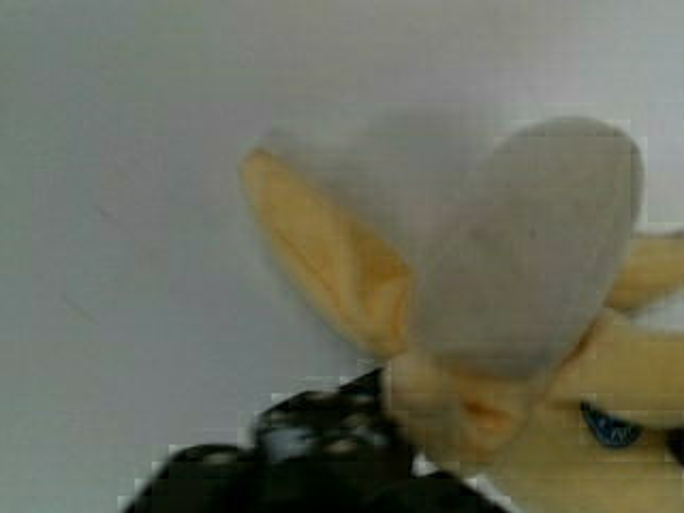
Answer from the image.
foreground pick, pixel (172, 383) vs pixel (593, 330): Pixel (593, 330).
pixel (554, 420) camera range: 14.2 cm.
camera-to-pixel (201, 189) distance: 18.1 cm.
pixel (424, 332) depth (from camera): 15.5 cm.
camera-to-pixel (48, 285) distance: 18.4 cm.
